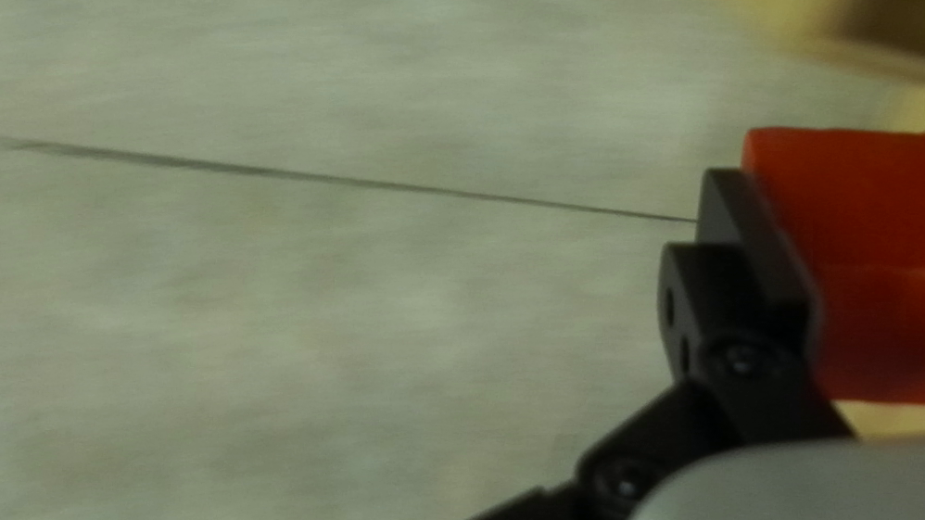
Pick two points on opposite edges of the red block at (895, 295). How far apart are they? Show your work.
Physical size ≈ 4.0 cm
Opposite edges: (892, 402), (900, 133)
Apparent size = √((900 - 892)² + (402 - 133)²) = 269 px
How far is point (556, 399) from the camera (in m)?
0.460
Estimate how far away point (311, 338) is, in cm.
41.1
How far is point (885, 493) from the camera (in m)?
0.077
